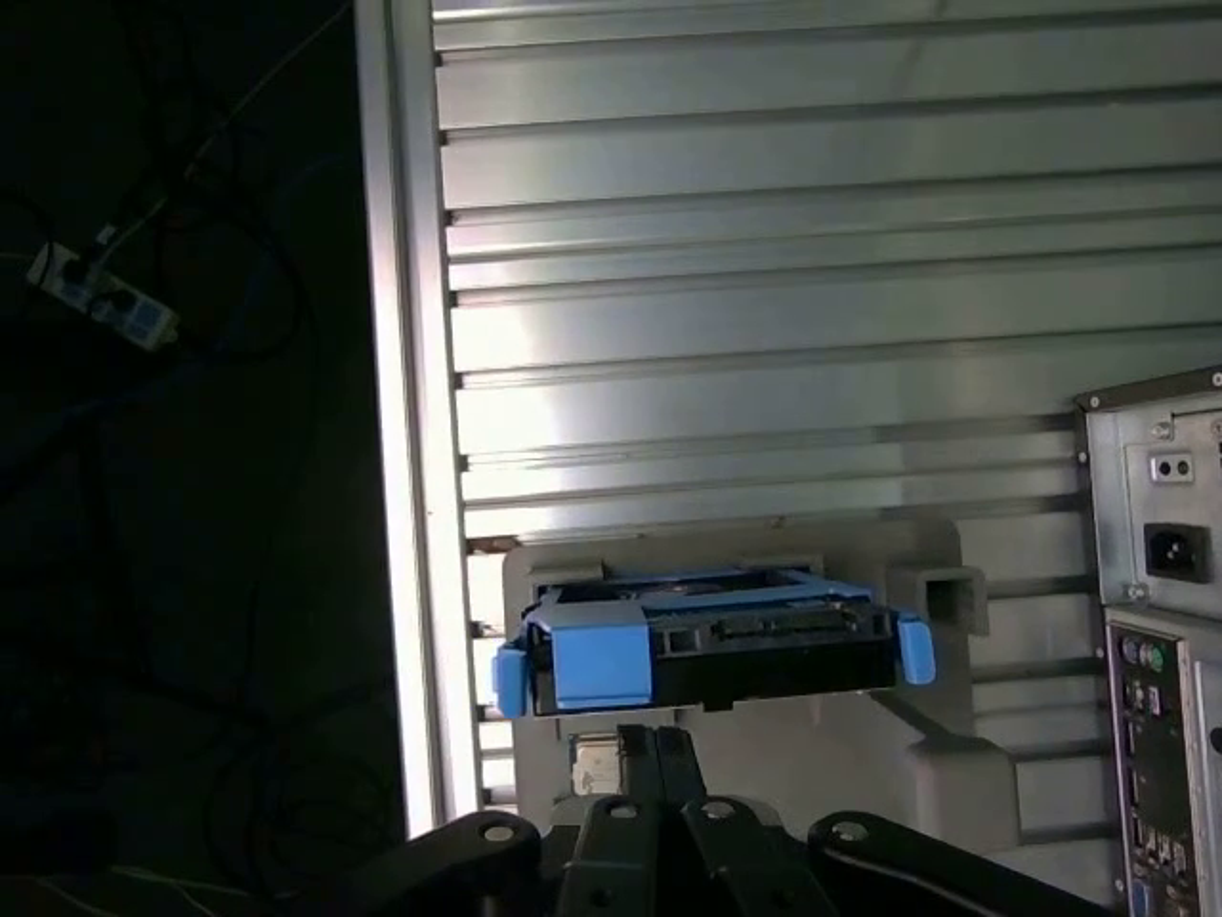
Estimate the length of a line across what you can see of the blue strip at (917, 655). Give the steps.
Real size ≈ 1.8 cm
Edge pixels: (912, 616), (921, 684)
Size in the image = √((921 − 912)² + (684 − 616)²) = 69 px
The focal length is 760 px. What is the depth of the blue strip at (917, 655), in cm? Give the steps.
Depth = focal length × real size ÷ size in the image = 760 × 1.8 ÷ 69 = 19.8 cm
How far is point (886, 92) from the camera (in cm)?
37.1
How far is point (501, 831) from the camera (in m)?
0.10
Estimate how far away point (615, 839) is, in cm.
10.0
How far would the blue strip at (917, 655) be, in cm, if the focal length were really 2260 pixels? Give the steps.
Depth = focal length × real size ÷ size in the image = 2260 × 1.8 ÷ 69 = 59.0 cm
